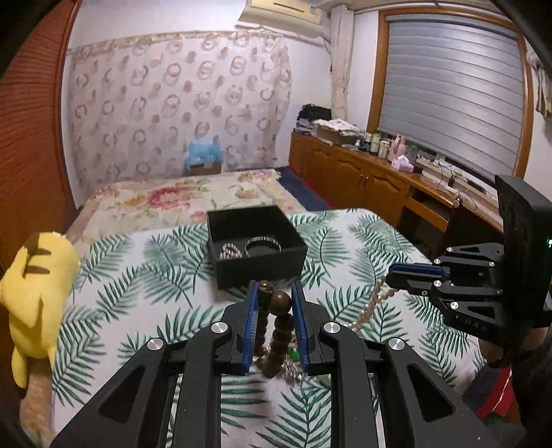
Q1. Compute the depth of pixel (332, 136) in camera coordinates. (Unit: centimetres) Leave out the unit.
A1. 171.9

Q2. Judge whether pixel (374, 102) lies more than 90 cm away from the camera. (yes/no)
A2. yes

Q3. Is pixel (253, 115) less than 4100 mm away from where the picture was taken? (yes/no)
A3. yes

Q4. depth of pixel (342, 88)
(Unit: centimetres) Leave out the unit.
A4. 175.9

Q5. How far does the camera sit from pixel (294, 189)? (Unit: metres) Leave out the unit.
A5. 1.338

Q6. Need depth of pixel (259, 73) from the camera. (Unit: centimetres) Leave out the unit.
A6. 168.7

